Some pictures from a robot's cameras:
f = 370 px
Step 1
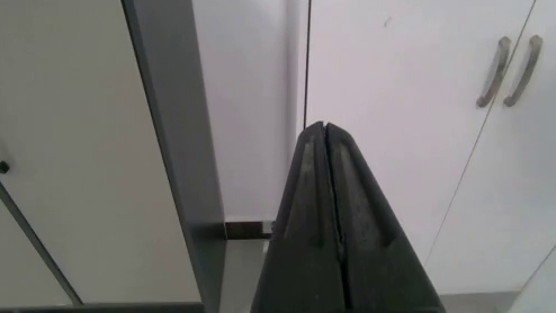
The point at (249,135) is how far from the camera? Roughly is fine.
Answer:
It's 834mm away.
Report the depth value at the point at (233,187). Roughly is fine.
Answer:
The camera is 938mm from the point at (233,187).
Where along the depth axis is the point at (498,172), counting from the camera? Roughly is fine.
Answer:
Its depth is about 539mm.
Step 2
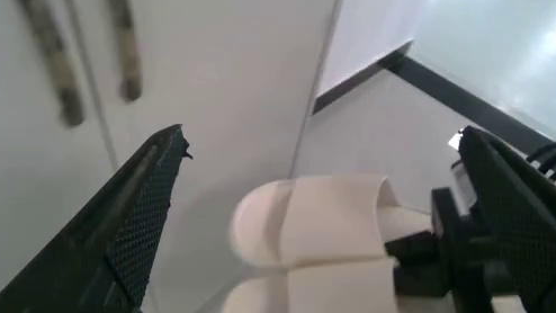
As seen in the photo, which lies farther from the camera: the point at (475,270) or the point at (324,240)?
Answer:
The point at (324,240).
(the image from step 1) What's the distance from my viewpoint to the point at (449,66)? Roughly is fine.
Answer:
It's 428mm away.
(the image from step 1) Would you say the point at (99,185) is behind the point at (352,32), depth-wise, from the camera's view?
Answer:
yes
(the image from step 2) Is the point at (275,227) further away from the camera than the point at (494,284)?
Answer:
yes
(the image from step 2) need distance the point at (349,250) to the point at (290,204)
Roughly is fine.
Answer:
I'd say 66mm.
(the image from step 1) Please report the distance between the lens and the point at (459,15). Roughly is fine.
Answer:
The camera is 395mm from the point at (459,15).
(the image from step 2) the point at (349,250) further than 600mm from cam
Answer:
no
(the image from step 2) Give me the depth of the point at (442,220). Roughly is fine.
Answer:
That's 268mm.
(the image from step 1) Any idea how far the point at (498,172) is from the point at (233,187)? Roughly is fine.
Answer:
They're about 601mm apart.
